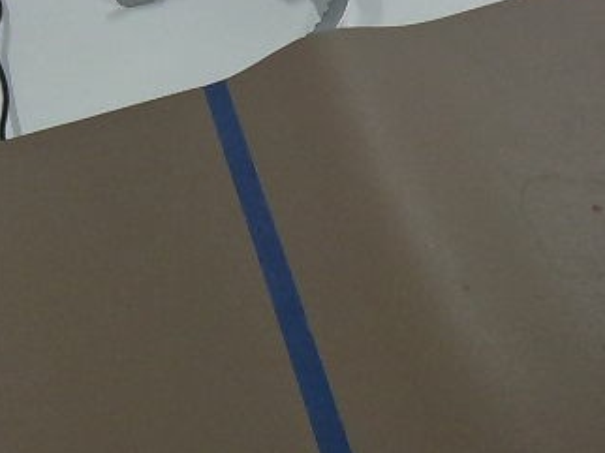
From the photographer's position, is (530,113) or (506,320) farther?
(530,113)

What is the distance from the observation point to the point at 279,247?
0.331 metres

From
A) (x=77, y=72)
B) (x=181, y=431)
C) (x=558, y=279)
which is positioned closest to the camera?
(x=181, y=431)

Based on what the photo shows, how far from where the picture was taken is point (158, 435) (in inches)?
11.50

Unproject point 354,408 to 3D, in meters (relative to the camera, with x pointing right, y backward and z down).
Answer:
(0.017, -0.292, 0.061)

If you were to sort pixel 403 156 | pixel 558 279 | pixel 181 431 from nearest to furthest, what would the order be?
pixel 181 431 < pixel 558 279 < pixel 403 156

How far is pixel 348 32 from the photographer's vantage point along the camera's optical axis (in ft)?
1.272

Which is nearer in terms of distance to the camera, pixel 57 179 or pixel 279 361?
pixel 279 361

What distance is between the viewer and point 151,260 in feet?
1.090

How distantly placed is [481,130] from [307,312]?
10.7cm

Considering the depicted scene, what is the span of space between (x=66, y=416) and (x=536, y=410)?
15.9 cm

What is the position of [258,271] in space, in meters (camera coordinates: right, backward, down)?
(-0.017, -0.326, 0.017)

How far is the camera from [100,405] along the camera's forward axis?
300 mm

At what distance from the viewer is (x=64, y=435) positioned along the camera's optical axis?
295mm

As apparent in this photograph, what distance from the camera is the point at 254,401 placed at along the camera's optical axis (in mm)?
296

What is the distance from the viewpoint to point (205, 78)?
21.03 inches

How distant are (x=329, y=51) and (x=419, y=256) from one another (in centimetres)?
11.0

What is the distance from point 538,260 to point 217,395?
125 mm

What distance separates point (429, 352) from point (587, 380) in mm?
53

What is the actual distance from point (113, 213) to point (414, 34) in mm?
153

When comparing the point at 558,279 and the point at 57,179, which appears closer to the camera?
the point at 558,279

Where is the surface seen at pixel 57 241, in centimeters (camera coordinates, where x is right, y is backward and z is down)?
(-9.6, -34.1, 0.6)

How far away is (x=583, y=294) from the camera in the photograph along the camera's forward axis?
30.9 centimetres
